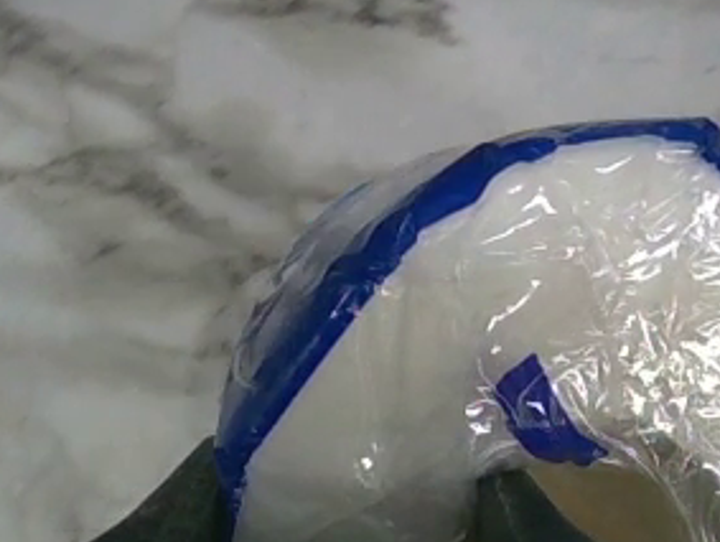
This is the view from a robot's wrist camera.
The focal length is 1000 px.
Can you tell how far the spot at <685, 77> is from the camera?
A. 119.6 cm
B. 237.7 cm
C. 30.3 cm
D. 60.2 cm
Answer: C. 30.3 cm
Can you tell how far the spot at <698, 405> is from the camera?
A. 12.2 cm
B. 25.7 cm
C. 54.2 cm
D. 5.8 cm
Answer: A. 12.2 cm
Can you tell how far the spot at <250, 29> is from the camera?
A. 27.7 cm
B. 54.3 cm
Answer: A. 27.7 cm
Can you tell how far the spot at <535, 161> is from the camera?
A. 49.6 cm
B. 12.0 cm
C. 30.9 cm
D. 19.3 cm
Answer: B. 12.0 cm
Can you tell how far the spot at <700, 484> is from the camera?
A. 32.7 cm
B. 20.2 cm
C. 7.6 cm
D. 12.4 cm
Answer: D. 12.4 cm
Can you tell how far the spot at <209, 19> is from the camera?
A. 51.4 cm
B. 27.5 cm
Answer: B. 27.5 cm
